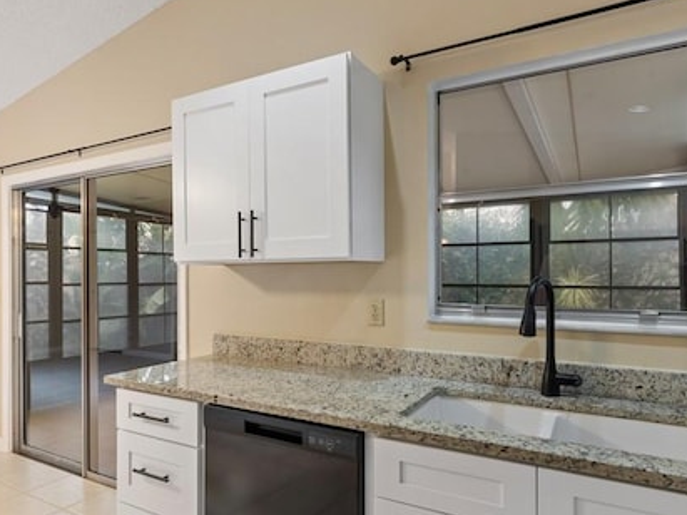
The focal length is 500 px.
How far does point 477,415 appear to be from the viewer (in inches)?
70.8

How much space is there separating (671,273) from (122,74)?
9.69 feet

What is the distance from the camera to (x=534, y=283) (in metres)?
1.69

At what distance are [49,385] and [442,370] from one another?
118 inches

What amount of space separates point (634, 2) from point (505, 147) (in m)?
0.60

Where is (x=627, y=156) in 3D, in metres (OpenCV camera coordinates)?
(0.98, -0.35, 1.77)

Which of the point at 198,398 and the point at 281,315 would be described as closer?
the point at 198,398

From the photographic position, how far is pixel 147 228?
2997mm

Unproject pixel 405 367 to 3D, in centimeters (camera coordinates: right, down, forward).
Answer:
(25, 45, 204)

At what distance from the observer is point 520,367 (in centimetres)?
184

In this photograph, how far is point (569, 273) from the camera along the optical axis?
6.10 feet

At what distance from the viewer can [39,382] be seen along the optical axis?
3557mm

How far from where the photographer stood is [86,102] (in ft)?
10.2

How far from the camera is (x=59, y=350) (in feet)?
11.2

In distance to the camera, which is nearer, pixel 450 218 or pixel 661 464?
pixel 661 464

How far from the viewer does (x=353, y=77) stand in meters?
1.86

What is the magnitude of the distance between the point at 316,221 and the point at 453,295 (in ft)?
2.12

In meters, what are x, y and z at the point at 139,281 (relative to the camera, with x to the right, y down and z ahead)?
(-1.27, 0.15, 3.03)

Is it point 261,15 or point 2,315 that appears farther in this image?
point 2,315

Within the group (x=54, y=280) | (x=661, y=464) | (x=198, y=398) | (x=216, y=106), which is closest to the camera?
(x=661, y=464)

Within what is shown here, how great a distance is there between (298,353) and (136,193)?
1.57 meters

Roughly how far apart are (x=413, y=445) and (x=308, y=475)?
1.23 feet

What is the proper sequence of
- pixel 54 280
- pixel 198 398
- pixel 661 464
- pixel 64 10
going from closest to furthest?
pixel 661 464 → pixel 198 398 → pixel 64 10 → pixel 54 280
